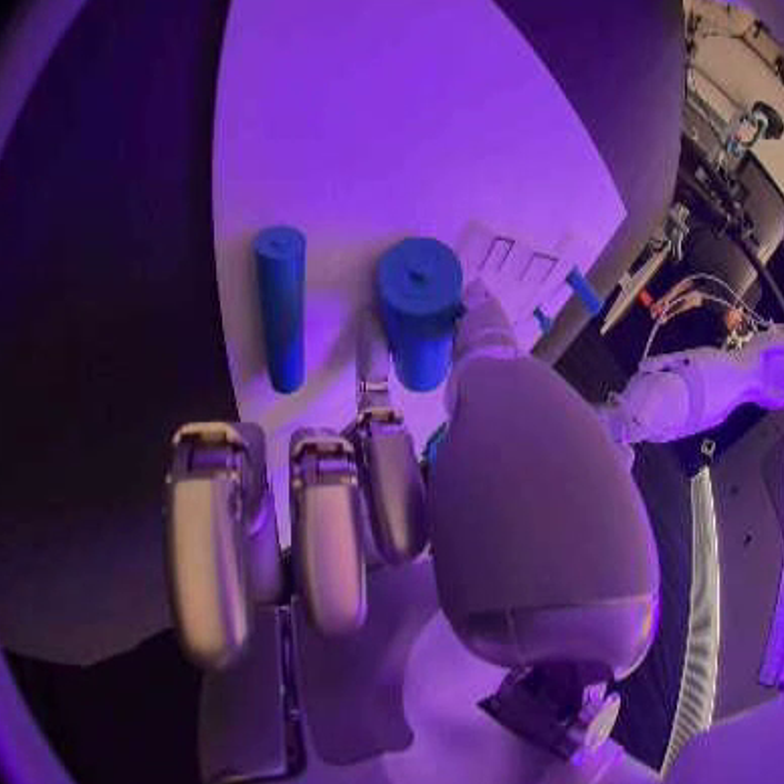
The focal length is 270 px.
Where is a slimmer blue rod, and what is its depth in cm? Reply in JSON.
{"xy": [283, 308], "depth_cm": 7.0}
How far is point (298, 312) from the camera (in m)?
0.075
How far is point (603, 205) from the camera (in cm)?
20.0
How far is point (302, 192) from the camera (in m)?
0.066
